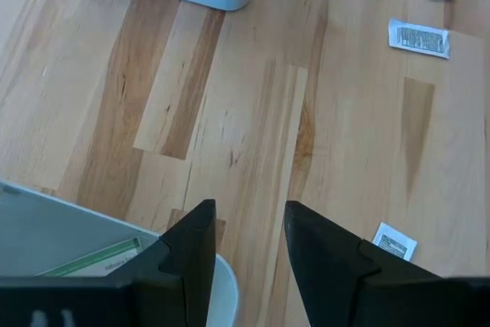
Query: For someone facing the camera, would it be right to tell them the green-and-white strip packet seen at (96, 264) is on their left compared to the small white packet seen at (414, 37)? Return JSON.
Result: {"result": "no"}
Query: If you listed the objects in the order a Hebrew reader scans a line, which comes first, the green-white strip or the small white packet seen at (414, 37)? Return JSON.
Result: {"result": "the small white packet"}
Query: Suppose the green-white strip gets nudged to the right in the picture; would it end up more centred? Return JSON.
Result: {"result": "yes"}
Query: In normalised coordinates running from -1 at the left edge to +1 at the right edge, is the green-and-white strip packet seen at (96, 264)'s horizontal coordinate positive or negative? Return JSON.
Result: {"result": "negative"}
